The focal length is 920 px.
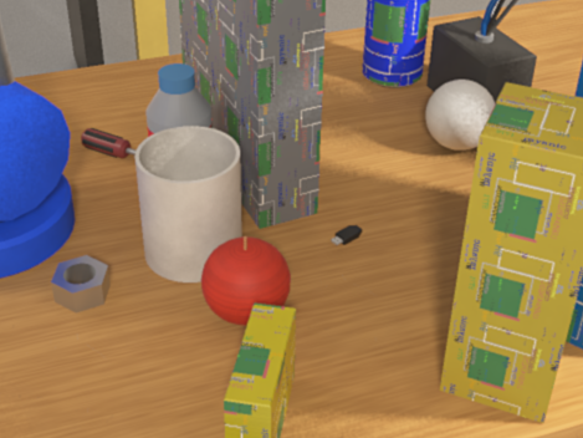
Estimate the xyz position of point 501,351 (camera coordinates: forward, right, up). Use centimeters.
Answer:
(59.5, 13.6, -8.5)

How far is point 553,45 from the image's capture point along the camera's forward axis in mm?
1066

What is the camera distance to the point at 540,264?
54.5 cm

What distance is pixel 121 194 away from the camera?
0.817m

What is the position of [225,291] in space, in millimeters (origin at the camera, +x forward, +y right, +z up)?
(650, -47, -51)

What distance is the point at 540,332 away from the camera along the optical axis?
1.884ft

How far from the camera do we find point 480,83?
886 millimetres

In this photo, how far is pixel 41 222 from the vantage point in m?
0.726

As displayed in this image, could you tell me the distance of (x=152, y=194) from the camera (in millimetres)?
683

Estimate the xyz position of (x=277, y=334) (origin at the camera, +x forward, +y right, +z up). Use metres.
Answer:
(0.586, -0.009, -0.073)

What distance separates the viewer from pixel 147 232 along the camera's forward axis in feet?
2.344

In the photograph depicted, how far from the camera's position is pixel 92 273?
712mm
